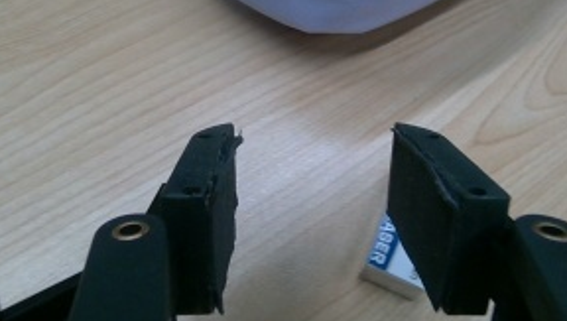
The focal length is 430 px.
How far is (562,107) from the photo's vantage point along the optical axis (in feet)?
0.564

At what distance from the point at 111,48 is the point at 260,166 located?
85mm

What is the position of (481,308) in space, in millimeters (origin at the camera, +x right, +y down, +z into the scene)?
(34, 25, 76)

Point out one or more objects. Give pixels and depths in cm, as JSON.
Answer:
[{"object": "eraser", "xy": [390, 255], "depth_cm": 12.7}]

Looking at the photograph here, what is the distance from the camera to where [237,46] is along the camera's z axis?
179mm

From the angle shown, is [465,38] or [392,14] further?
[465,38]

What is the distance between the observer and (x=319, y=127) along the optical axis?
160mm

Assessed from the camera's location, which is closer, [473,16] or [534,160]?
[534,160]

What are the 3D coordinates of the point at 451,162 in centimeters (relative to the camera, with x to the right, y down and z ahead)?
(3.1, 0.0, 8.1)

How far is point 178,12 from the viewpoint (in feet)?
0.620

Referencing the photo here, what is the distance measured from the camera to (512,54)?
7.33 inches

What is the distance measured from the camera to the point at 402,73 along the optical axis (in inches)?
6.95

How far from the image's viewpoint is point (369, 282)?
13.1 cm

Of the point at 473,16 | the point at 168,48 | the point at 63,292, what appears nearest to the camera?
the point at 63,292

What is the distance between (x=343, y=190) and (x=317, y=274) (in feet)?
0.100

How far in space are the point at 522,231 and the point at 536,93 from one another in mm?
132

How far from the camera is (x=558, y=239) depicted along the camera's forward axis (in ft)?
0.216

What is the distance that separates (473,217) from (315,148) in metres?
0.088
